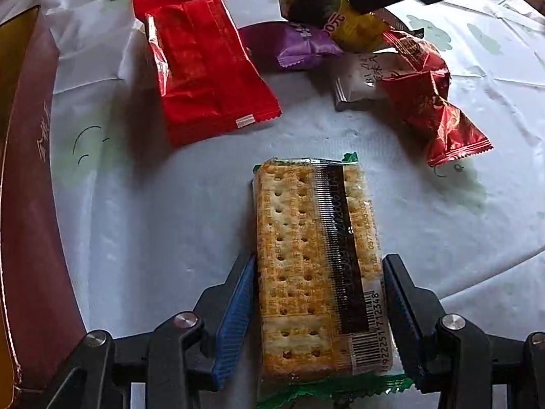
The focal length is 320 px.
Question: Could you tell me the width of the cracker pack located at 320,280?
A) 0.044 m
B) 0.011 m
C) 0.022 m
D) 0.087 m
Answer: A

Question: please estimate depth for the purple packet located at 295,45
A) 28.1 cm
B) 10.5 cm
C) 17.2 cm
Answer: C

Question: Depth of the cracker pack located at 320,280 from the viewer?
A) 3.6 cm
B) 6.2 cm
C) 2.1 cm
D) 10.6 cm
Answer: D

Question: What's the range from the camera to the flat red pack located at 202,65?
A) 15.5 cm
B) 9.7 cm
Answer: A

